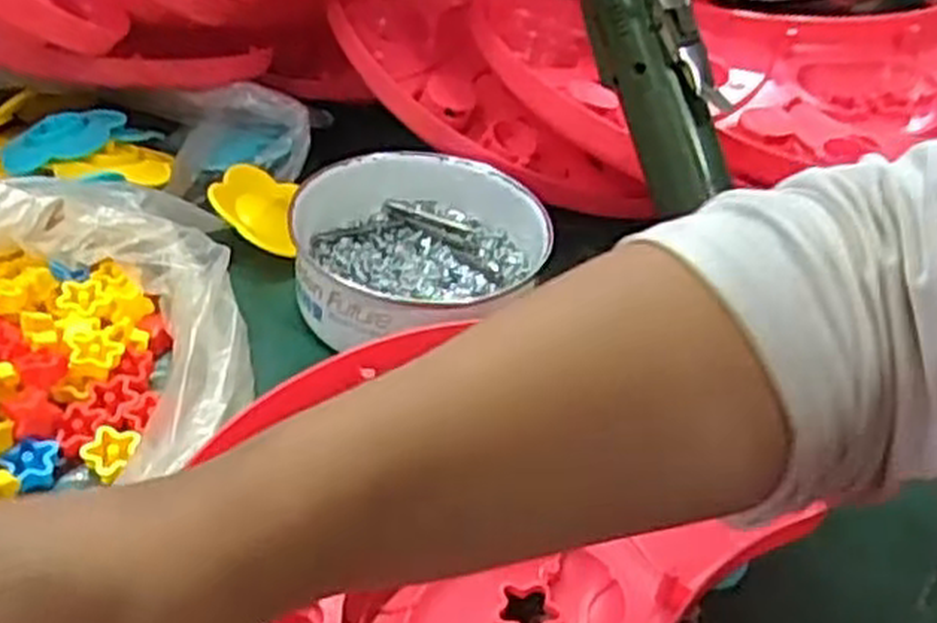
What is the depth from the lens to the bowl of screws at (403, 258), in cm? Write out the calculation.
Edge pixels: (292, 241), (552, 241)
Real size across the line of sight ≈ 14.7 cm
Size in the image = 552 - 292 = 260 px
Focal length ≈ 960 px
Distance = focal length · real size / size in the image = 960 · 14.7 / 260 = 54.3 cm
